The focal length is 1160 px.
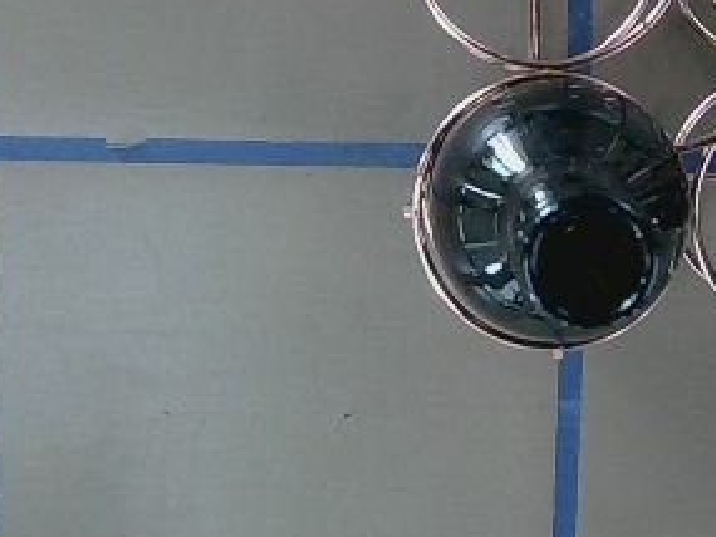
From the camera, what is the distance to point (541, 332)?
317 millimetres

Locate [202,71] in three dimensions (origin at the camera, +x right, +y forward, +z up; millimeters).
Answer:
(-62, 476, 79)

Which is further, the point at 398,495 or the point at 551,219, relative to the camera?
the point at 398,495

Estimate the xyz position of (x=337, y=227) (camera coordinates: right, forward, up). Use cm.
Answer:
(-0.8, 48.0, 1.7)

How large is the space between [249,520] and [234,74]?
7.38 inches

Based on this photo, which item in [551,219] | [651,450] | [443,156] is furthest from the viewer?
[651,450]

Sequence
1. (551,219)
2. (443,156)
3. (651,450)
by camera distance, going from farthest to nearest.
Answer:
(651,450) → (443,156) → (551,219)

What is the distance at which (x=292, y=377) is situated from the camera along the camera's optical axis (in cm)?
49.4

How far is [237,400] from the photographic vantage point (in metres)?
0.499

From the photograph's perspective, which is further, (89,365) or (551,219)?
(89,365)

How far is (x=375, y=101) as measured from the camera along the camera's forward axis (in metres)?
0.469

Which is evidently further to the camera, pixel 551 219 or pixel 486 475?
pixel 486 475

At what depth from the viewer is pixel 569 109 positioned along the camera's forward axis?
0.999ft

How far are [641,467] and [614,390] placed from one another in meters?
0.036

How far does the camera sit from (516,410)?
1.590ft

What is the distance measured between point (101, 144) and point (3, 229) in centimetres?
5.4

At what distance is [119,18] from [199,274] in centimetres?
10.8

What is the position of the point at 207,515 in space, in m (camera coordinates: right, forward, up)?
(-0.062, 0.509, -0.104)

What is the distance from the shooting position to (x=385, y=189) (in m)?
0.475

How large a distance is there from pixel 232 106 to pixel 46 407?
0.149 metres

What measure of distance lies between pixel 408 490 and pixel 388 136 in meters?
0.149

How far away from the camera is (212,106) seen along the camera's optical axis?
47.8 centimetres

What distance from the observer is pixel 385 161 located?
0.473 metres
